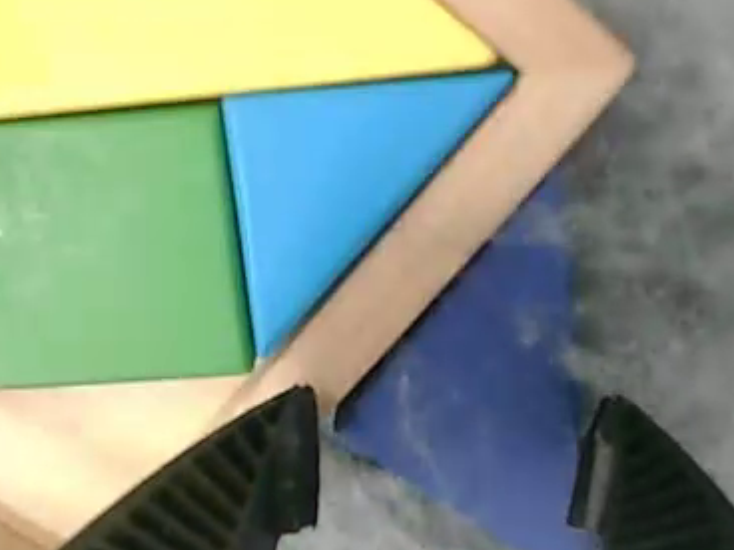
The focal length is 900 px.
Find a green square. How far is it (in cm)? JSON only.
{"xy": [92, 222], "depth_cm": 11.6}
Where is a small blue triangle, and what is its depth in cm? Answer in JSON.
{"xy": [332, 162], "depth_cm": 11.3}
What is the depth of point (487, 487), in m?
0.137
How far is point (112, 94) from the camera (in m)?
0.110
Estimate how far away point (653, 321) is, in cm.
12.9
